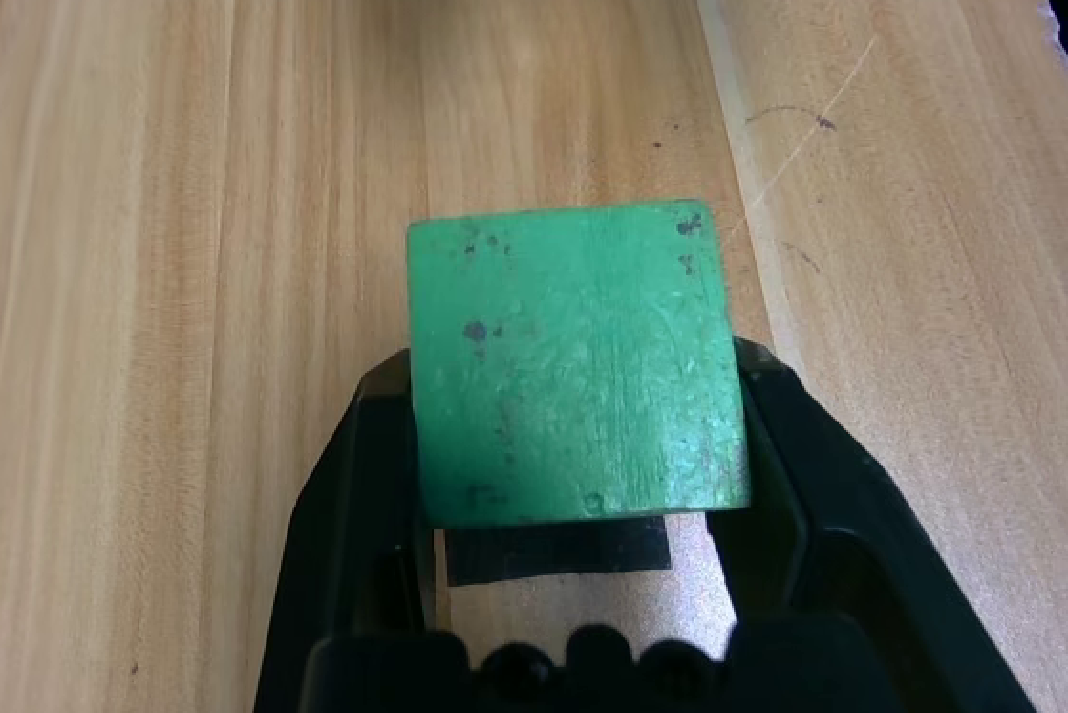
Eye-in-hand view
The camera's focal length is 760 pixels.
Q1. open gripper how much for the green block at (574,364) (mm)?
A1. It's about 43 millimetres across.

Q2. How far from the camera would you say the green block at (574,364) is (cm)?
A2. Roughly 10 centimetres from the viewpoint.

